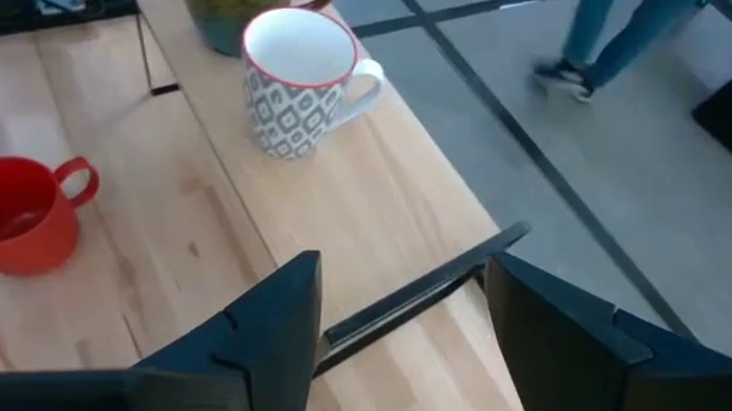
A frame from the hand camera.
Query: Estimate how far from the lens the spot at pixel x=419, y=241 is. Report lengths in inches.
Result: Depth: 15.6 in.
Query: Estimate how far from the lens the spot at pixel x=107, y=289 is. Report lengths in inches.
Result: Depth: 17.9 in.
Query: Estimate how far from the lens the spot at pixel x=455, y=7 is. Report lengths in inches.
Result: Depth: 88.3 in.
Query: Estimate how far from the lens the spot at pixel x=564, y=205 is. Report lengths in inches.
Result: Depth: 70.7 in.
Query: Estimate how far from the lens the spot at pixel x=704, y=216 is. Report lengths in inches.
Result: Depth: 77.3 in.
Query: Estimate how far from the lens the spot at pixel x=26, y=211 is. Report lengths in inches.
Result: Depth: 18.4 in.
